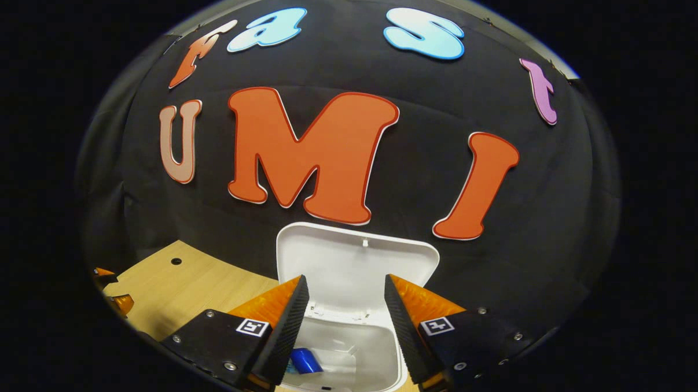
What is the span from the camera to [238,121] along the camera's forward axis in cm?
29.9

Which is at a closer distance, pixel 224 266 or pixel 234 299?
pixel 234 299

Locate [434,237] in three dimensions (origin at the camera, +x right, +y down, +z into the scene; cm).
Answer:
(19.0, 10.3, 37.2)

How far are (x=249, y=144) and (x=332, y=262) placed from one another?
30.1 centimetres

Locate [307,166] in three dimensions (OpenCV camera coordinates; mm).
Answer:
(-75, -62, 327)

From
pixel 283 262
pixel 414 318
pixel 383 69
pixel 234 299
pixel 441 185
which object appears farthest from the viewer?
pixel 234 299

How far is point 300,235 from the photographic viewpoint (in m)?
0.163

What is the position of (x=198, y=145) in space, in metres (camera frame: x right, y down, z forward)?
(-0.371, -0.144, 0.332)

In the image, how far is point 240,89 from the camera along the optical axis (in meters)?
0.273

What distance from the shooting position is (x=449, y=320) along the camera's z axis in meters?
0.061

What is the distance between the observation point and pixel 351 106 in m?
0.277

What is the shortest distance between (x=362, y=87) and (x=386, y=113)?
67mm

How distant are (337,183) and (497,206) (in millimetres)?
367

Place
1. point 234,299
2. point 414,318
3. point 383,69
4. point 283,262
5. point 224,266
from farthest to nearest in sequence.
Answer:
1. point 224,266
2. point 234,299
3. point 383,69
4. point 283,262
5. point 414,318

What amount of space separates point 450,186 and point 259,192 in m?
0.392

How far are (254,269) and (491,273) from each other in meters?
0.757

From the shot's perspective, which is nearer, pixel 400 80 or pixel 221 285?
pixel 400 80

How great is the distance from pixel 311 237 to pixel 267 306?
85mm

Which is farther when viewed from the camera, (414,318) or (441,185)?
(441,185)

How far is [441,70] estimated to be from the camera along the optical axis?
0.786ft

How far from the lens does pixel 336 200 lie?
1.156ft

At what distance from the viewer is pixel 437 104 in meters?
0.266

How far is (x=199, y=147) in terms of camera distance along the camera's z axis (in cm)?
33.4
